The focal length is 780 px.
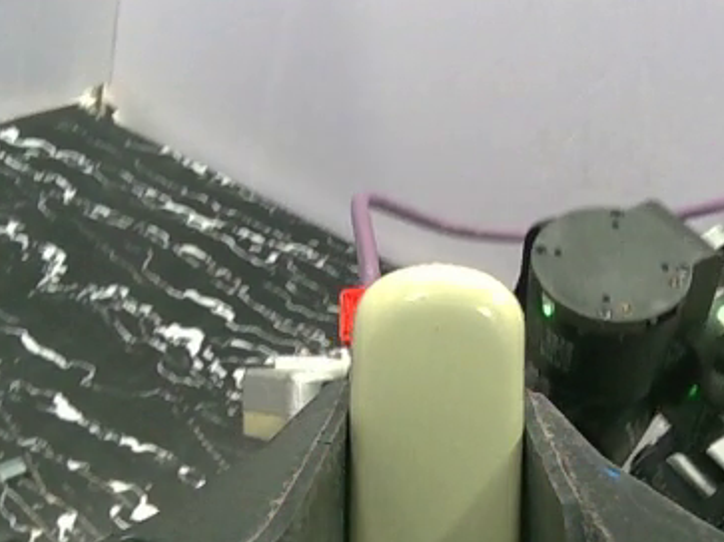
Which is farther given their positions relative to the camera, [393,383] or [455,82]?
[455,82]

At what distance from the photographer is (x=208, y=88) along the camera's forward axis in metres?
0.954

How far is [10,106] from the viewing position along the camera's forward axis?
916 millimetres

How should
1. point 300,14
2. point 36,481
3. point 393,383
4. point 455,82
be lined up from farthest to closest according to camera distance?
point 300,14, point 455,82, point 36,481, point 393,383

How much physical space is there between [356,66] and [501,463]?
0.769m

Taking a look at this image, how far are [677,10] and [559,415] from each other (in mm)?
653

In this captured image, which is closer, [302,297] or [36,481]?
[36,481]

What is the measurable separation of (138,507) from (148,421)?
0.081 metres

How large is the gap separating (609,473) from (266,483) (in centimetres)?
4.3

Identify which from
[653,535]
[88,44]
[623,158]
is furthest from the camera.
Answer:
[88,44]

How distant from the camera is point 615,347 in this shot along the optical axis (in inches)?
10.21

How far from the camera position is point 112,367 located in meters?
0.630

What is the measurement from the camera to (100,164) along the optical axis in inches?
34.50

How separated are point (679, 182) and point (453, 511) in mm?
676

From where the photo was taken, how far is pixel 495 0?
748mm

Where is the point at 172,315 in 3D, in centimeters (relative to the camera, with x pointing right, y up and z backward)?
(-16.3, -4.0, -70.0)

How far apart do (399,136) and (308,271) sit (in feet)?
0.580

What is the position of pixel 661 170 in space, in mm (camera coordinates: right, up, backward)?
(284, 96, -722)

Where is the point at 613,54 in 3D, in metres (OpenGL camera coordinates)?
(0.232, 0.200, -0.709)

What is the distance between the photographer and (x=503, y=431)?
118 mm

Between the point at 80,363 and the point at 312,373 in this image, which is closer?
the point at 312,373

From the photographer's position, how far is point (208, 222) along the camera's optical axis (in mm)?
839

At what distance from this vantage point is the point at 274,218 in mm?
883
